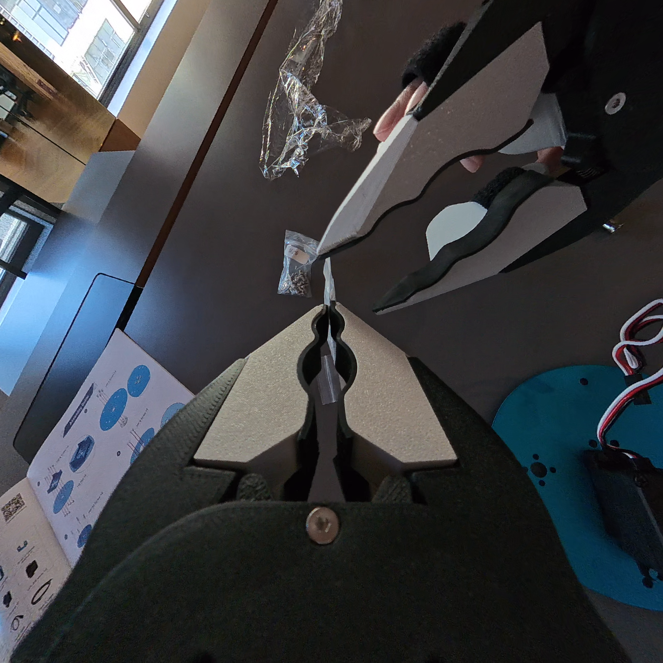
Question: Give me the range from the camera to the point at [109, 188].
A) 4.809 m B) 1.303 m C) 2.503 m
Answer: B)

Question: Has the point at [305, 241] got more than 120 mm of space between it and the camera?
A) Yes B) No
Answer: A)

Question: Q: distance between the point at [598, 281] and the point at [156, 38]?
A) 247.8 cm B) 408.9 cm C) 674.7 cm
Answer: B)

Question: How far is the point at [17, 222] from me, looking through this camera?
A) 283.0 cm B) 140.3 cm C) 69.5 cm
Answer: B)

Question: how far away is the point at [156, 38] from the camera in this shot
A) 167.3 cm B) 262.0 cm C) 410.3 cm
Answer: B)

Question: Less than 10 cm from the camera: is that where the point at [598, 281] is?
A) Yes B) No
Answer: B)

